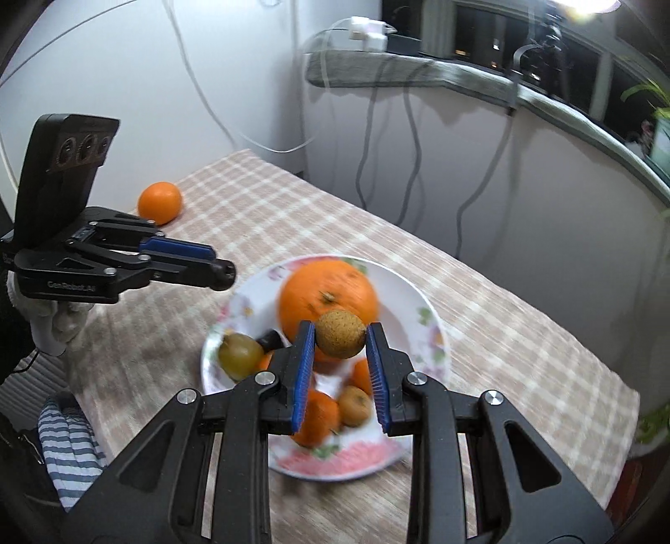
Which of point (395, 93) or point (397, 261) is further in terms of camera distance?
point (395, 93)

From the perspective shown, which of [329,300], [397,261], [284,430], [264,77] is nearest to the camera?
[284,430]

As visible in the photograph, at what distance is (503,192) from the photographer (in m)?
0.331

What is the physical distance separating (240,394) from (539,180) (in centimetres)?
41.3

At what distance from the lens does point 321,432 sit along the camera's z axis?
0.126 meters

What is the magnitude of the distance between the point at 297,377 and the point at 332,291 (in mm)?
86

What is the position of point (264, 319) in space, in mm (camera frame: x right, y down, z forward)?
(-61, 45, 204)

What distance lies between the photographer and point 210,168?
42.9 cm

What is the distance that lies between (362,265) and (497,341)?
0.147 metres

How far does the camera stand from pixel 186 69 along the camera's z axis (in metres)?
0.295

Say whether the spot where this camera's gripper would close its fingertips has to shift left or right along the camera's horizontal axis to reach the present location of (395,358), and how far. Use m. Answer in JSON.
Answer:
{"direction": "right", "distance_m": 0.021}

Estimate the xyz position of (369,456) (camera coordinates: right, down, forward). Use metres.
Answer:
(0.019, 0.116, 0.123)

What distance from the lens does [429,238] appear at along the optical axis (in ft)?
1.630

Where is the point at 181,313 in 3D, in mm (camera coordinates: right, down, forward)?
(-156, 49, 222)

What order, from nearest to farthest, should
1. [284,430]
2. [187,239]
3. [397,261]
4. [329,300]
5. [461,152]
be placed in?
[284,430]
[329,300]
[397,261]
[187,239]
[461,152]

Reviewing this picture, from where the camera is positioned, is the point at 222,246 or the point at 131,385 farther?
the point at 222,246

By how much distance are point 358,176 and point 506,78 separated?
374mm

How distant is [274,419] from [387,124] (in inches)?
18.59

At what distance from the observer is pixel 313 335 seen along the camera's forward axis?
0.115 meters

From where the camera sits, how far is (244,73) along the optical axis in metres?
0.384

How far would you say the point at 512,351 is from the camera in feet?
0.622

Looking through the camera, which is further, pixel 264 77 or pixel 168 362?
pixel 264 77

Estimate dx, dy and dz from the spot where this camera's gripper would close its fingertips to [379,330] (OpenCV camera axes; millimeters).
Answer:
(18, -7, -17)

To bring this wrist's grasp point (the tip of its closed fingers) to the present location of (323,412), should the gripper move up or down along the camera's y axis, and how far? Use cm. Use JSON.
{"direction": "down", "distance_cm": 4.9}

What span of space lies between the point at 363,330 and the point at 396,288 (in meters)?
0.091

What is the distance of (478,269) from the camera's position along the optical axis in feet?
1.454

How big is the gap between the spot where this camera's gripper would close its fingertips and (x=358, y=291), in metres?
0.045
